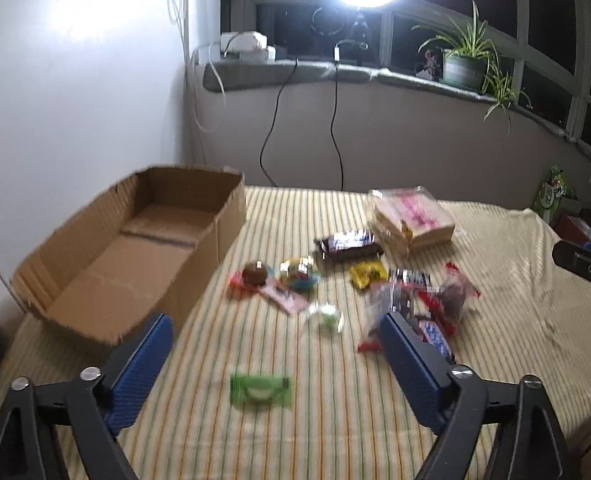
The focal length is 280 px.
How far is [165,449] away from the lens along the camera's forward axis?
0.137m

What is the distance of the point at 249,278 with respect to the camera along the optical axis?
274 millimetres

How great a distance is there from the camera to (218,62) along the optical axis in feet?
1.903

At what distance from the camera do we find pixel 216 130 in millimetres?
666

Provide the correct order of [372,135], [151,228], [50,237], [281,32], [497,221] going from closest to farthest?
[50,237] → [151,228] → [497,221] → [372,135] → [281,32]

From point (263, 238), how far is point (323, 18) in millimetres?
1339

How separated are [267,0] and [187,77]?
2.784 ft

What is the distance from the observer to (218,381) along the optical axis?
7.45 inches

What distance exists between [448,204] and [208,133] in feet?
1.920

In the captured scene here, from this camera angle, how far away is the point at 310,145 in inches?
27.23

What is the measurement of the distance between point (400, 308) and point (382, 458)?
0.125m

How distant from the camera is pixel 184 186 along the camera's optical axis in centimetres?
36.3

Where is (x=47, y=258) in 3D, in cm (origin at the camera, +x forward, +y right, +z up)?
(20.8, -25.7, -2.1)

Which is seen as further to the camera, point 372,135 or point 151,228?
point 372,135

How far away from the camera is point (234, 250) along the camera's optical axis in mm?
318

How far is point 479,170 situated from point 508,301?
2.026 feet

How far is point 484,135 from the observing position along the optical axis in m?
0.647

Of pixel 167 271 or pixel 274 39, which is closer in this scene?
pixel 167 271

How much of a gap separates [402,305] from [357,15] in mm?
797

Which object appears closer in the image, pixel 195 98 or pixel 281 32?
pixel 195 98

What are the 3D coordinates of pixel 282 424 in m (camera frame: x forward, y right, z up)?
(0.166, -0.007, -0.130)

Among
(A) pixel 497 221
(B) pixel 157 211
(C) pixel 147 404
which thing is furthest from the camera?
(A) pixel 497 221

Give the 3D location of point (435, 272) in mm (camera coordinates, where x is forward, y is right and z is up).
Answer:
(306, 167, -39)
